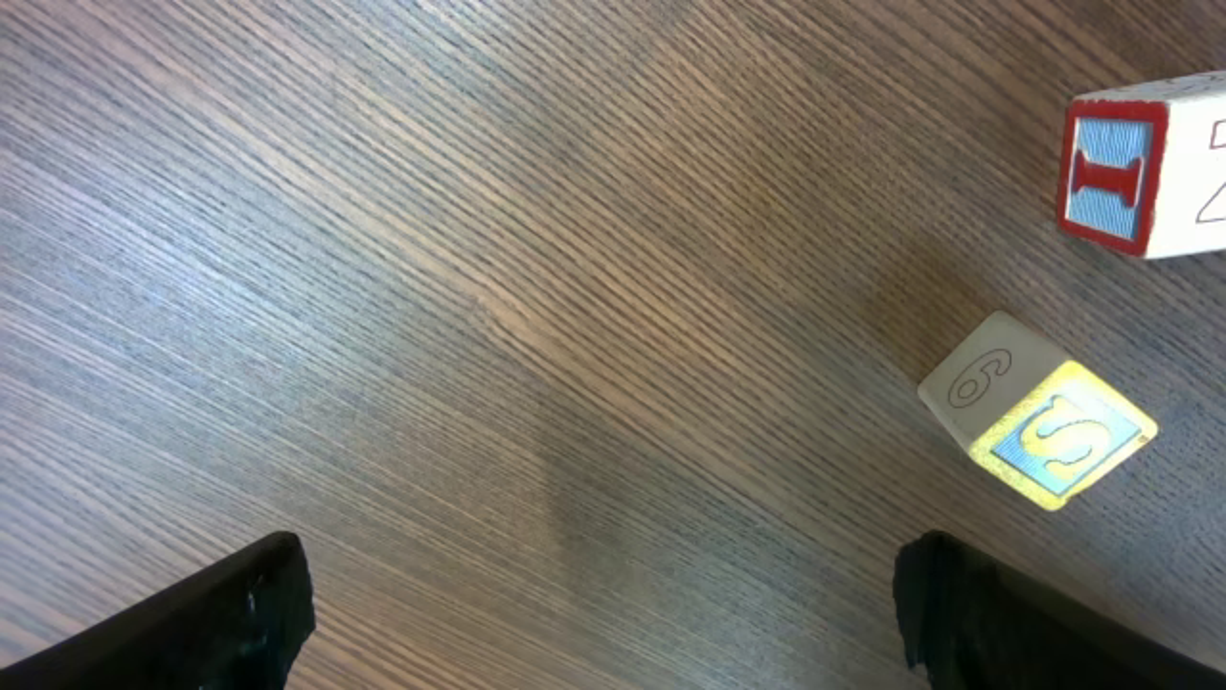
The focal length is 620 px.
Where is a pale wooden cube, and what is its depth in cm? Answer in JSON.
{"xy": [1044, 424], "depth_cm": 13.5}
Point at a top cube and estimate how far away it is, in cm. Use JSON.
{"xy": [1142, 163], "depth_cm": 11.7}
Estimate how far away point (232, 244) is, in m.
0.165
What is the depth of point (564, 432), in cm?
18.0
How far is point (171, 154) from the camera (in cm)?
15.6
